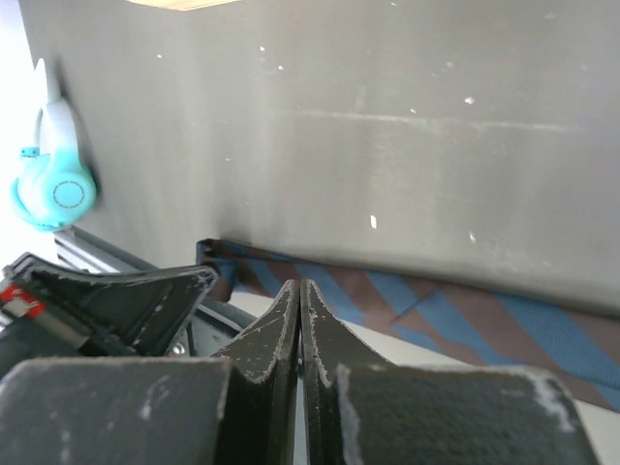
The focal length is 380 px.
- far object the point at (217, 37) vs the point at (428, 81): the point at (217, 37)
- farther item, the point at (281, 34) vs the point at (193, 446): the point at (281, 34)
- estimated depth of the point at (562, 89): 7 inches
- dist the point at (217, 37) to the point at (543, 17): 9 inches
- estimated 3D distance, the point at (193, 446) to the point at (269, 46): 11 inches
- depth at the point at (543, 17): 6 inches
